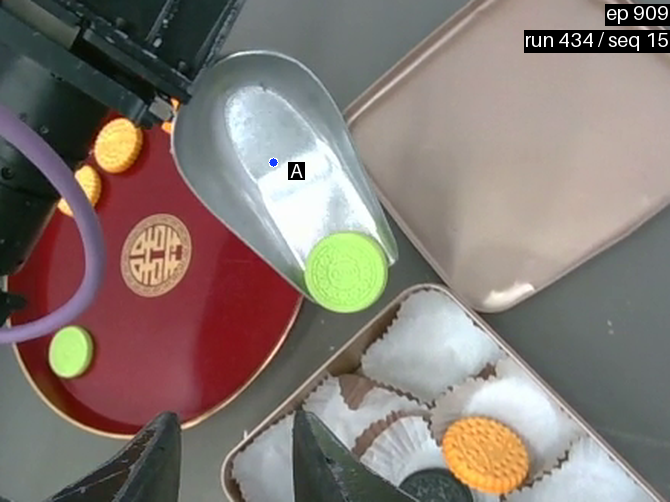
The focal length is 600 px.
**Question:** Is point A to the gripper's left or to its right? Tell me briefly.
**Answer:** Point A? right.

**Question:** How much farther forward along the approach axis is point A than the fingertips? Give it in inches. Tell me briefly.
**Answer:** Around 7.3 inches forward.

